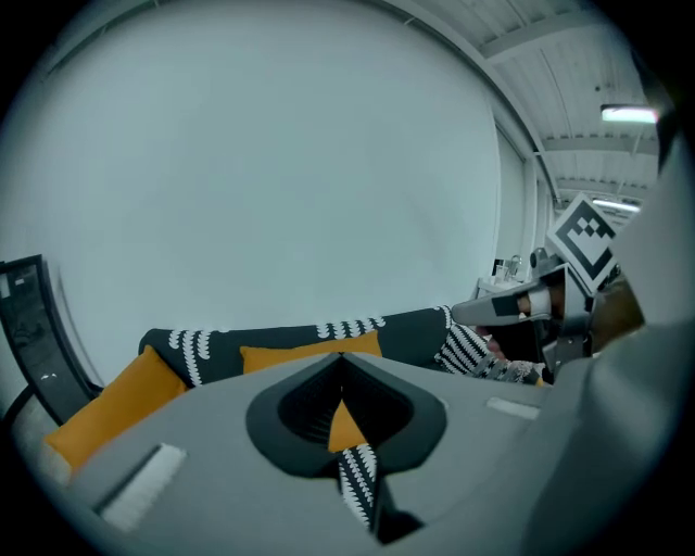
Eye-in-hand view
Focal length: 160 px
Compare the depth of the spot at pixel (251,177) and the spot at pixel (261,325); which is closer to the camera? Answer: The spot at pixel (251,177).
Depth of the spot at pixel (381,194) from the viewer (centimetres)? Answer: About 62.6 cm.
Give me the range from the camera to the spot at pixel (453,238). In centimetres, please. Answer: About 82.9 cm.
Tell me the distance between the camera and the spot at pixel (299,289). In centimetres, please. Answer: About 60.7 cm.
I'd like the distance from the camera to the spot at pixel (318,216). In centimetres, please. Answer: About 56.8 cm.
